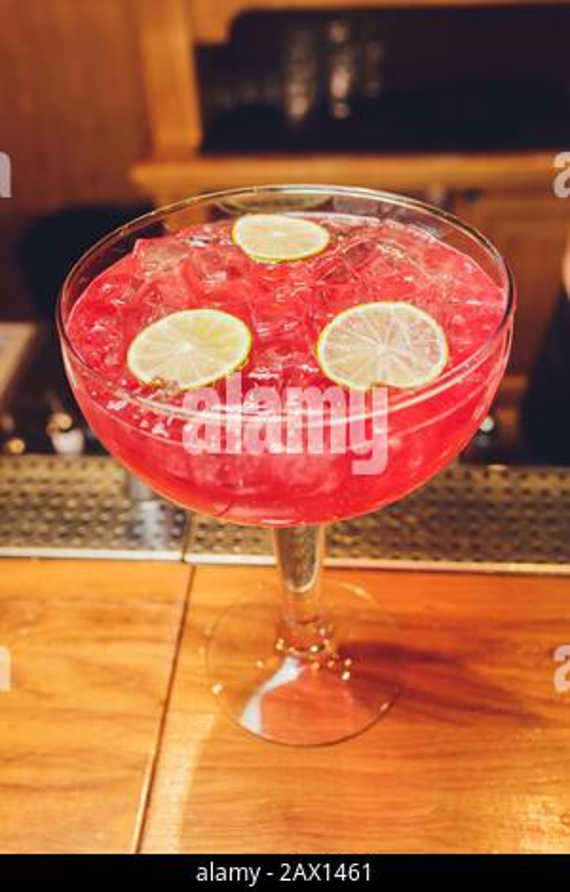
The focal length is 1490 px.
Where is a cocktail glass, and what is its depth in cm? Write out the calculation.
Position in the image: (303, 612)
Endpoints: (299, 186), (299, 744)
Size in the image = 744 - 186 = 558 px
Real size ~ 22.4 cm
Depth = focal length * real size / size in the image = 1490 * 22.4 / 558 = 59.8 cm
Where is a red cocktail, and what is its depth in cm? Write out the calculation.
Position in the image: (289, 403)
Endpoints: (278, 190), (308, 741)
Size in the image = sqrt((308 - 278)**2 + (741 - 190)**2) = 552 px
Real size ~ 20.6 cm
Depth = focal length * real size / size in the image = 1490 * 20.6 / 552 = 55.6 cm
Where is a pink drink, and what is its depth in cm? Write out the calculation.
Position in the image: (287, 363)
Endpoints: (71, 374), (508, 344)
Size in the image = sqrt((508 - 71)**2 + (374 - 344)**2) = 438 px
Real size ~ 16.3 cm
Depth = focal length * real size / size in the image = 1490 * 16.3 / 438 = 55.4 cm
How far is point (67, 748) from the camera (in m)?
0.591
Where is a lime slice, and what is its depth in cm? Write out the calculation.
Position in the image: (382, 346)
Endpoints: (318, 350), (445, 344)
Size in the image = sqrt((445 - 318)**2 + (350 - 344)**2) = 127 px
Real size ~ 4.6 cm
Depth = focal length * real size / size in the image = 1490 * 4.6 / 127 = 54.0 cm
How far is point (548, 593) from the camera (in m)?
0.640
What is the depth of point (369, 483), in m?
0.528
